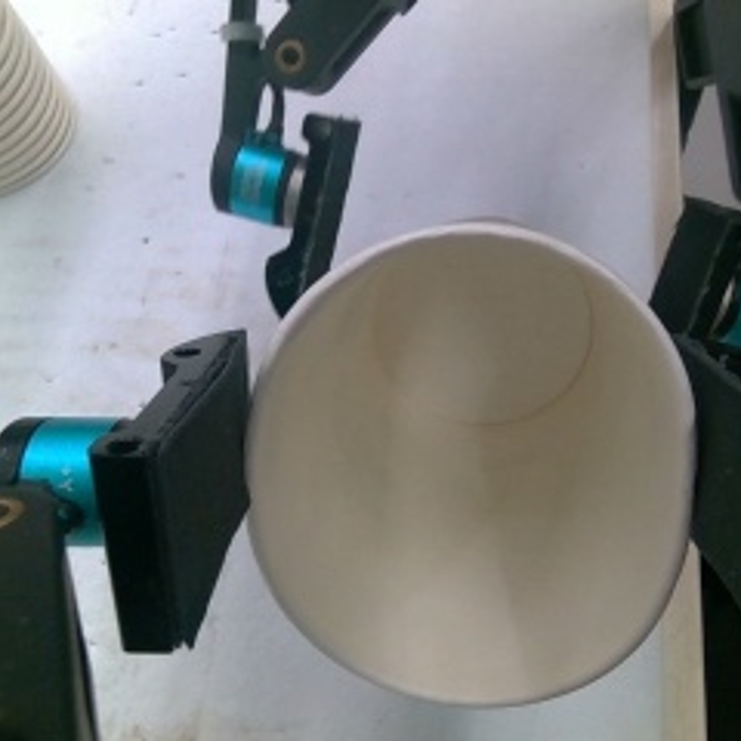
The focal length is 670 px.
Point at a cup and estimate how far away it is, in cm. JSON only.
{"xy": [470, 470], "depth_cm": 14.3}
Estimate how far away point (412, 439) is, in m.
0.144
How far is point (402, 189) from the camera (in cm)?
27.0
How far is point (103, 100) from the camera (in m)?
0.293
